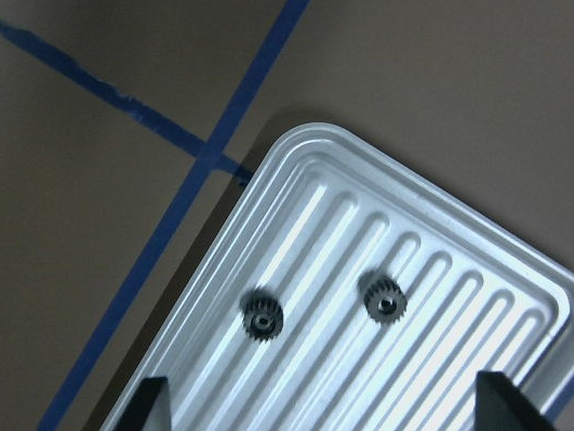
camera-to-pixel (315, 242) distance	27.3 cm.
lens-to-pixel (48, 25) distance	25.5 cm.
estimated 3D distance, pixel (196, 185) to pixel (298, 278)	7.5 cm.
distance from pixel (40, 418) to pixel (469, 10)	32.7 cm.
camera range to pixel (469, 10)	25.0 cm.
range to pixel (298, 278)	27.7 cm.
